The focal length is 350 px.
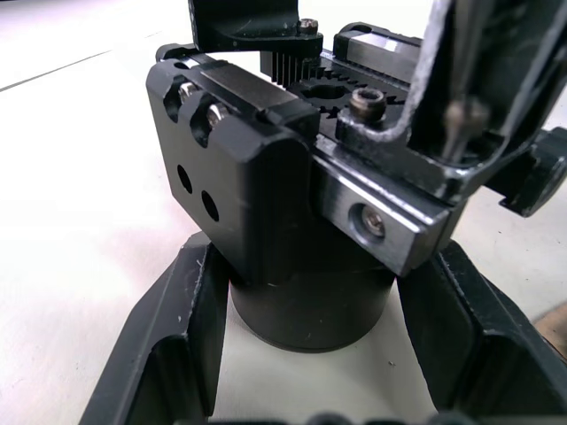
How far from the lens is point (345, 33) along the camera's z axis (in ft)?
0.267

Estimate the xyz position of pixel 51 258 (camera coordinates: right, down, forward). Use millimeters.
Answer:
(-76, 16, 116)

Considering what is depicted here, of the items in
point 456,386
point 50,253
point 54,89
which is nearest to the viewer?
point 456,386

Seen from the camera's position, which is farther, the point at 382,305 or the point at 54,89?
the point at 54,89

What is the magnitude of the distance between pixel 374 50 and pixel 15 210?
13.6 cm

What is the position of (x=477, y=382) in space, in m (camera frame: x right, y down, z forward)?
(0.033, 0.030, 0.061)

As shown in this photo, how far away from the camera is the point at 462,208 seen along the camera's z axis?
0.052 meters

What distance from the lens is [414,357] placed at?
94 mm

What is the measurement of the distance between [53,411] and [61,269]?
0.044 meters

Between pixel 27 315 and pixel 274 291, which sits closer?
pixel 274 291

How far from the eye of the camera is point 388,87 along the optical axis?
2.88 inches

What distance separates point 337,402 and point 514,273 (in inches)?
2.78

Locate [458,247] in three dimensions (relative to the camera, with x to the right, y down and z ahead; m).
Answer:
(0.035, 0.008, 0.072)

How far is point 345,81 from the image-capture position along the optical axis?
0.072 meters

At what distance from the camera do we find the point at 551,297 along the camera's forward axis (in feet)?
0.347

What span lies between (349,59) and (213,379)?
0.240 feet

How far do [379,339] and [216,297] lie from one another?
0.164 feet

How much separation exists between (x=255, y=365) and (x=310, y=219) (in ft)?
0.174

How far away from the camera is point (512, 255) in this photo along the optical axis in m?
0.118

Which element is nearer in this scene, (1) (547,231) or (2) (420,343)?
(2) (420,343)

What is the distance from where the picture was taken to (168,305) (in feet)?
0.202

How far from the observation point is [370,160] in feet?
0.173

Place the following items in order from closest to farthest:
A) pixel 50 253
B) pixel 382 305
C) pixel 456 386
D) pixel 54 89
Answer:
pixel 456 386 → pixel 382 305 → pixel 50 253 → pixel 54 89
